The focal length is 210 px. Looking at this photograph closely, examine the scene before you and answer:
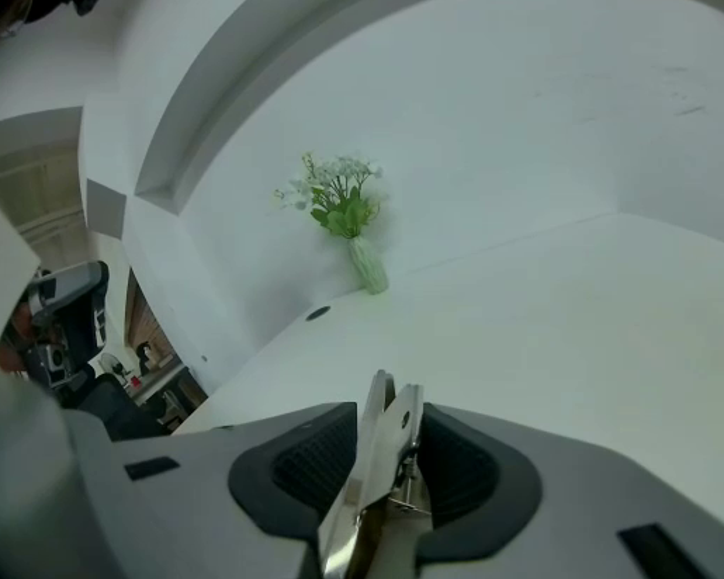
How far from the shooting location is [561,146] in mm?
253

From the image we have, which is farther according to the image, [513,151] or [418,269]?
[418,269]

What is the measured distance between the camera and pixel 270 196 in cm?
56.2

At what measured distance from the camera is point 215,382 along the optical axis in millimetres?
824

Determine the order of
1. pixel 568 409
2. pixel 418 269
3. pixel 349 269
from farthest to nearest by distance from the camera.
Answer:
pixel 349 269 > pixel 418 269 > pixel 568 409

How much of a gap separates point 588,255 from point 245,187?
823mm

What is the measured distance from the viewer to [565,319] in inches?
5.75

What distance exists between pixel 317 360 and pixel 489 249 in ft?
1.274

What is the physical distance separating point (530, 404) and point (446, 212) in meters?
0.385

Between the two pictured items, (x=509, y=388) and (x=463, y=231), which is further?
(x=463, y=231)

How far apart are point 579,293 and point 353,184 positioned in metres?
0.373

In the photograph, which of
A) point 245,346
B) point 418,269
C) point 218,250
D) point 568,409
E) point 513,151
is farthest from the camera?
point 245,346

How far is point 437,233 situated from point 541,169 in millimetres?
250

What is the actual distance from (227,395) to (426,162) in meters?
0.581

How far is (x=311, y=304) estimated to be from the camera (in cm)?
65.1

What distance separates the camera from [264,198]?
574 mm

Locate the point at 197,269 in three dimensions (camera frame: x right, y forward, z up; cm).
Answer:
(-73.2, 84.1, 9.6)

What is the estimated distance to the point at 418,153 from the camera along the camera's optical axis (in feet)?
1.244

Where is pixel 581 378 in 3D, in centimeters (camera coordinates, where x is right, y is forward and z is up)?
(15.4, 9.5, -6.3)

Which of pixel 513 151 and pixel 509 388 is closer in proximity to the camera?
pixel 509 388

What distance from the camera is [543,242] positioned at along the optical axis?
295 mm

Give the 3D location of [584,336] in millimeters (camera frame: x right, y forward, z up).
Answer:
(188, 120, -39)

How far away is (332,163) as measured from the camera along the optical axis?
12.19 inches
